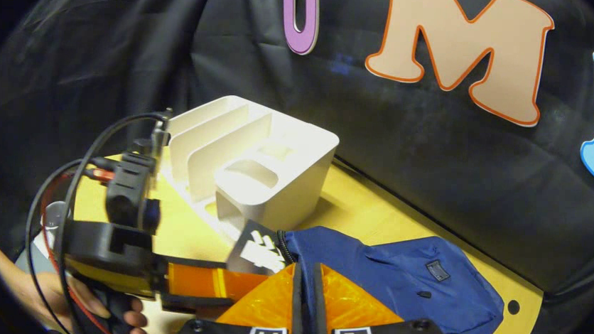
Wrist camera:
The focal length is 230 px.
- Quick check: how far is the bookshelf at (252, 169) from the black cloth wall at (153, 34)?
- ~34.3 in
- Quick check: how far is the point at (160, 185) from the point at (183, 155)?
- ~3.8 in
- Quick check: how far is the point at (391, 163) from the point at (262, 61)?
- ~22.5 in
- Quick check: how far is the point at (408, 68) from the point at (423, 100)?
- ~3.0 in
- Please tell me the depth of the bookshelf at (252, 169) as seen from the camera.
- ~13.6 in
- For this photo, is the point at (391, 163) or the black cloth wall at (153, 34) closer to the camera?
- the point at (391, 163)
